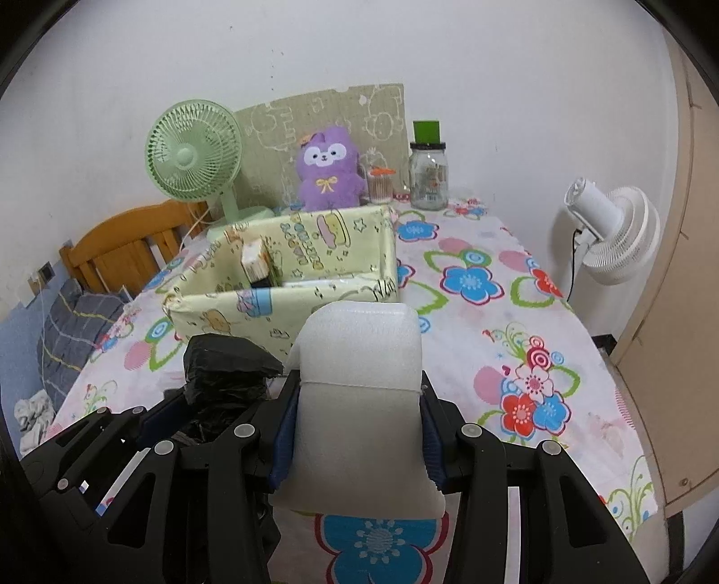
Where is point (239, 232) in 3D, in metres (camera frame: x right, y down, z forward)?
(-0.144, -0.093, 0.308)

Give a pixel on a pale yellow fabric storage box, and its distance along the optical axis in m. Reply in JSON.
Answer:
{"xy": [292, 287], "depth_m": 0.180}

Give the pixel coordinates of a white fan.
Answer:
(615, 229)

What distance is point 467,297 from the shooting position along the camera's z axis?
0.998ft

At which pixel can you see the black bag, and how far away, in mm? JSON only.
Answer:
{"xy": [224, 364], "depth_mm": 126}

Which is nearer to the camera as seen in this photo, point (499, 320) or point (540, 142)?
point (499, 320)

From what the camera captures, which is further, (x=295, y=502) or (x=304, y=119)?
(x=304, y=119)

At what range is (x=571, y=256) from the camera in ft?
1.803

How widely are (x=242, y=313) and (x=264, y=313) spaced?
0.057ft

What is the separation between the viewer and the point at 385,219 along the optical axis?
25.8 cm

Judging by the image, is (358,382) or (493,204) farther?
(493,204)

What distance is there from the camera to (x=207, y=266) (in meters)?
0.259

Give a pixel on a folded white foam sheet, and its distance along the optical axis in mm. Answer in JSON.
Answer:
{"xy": [359, 395], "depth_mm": 92}

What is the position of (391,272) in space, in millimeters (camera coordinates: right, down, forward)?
(23, -24, 182)

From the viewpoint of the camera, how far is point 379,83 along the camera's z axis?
475 millimetres

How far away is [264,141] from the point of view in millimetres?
569

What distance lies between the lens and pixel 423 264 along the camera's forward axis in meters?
0.368

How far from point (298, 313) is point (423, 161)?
437mm

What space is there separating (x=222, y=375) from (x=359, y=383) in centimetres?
7.4

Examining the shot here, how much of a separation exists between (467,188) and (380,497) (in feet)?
2.330

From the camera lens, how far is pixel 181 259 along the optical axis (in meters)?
0.516

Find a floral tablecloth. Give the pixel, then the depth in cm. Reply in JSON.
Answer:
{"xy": [494, 315], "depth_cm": 27.6}
